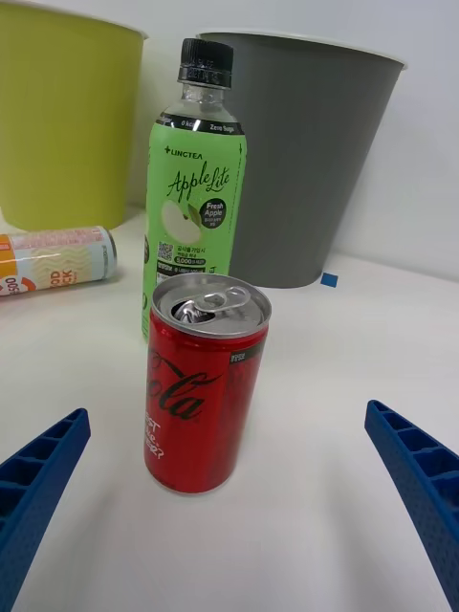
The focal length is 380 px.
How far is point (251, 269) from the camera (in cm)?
40.8
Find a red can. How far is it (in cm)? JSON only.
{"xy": [203, 382], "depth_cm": 15.2}
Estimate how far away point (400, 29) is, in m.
0.42
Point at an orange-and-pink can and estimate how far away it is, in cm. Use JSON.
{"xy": [53, 260], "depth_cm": 32.5}
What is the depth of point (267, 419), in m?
0.25
